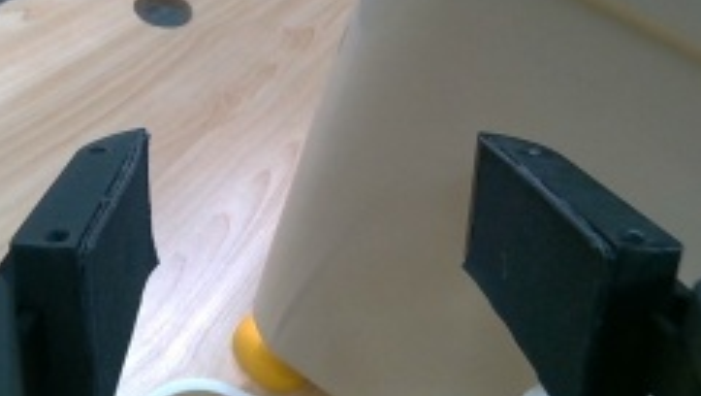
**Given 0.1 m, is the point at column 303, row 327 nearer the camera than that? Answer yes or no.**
No

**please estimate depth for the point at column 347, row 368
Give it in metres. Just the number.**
0.261

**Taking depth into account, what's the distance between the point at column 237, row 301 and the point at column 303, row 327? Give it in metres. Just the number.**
0.117

